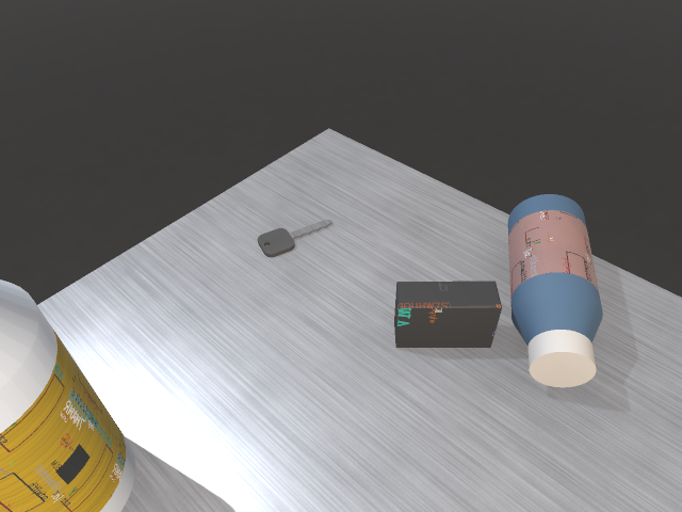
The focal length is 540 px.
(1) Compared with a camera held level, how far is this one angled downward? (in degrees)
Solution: 45
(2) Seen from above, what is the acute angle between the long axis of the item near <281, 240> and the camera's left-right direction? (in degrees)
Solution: 28
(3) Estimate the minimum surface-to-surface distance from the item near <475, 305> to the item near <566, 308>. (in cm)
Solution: 0.9
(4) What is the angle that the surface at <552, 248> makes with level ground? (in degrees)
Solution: 12
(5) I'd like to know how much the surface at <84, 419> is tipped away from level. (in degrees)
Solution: 90
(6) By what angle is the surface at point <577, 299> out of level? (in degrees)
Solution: 27
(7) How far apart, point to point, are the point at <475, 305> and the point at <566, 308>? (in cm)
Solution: 4.3
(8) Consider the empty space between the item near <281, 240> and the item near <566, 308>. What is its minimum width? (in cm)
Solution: 11.5
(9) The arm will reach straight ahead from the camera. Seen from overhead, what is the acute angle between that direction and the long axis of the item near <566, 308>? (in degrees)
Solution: 12
